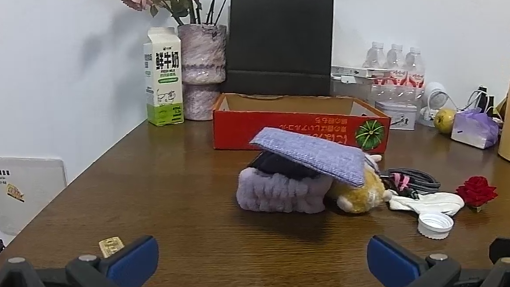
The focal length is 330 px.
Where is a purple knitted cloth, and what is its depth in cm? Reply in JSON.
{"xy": [311, 154], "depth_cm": 26.3}
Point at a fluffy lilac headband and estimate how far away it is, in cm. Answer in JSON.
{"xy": [283, 192], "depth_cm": 34.4}
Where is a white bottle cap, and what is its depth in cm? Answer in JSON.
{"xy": [434, 226], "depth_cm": 31.4}
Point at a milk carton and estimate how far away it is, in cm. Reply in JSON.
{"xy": [163, 78], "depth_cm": 72.3}
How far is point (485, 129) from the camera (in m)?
0.657
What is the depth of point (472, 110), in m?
0.703
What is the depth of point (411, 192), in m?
0.392
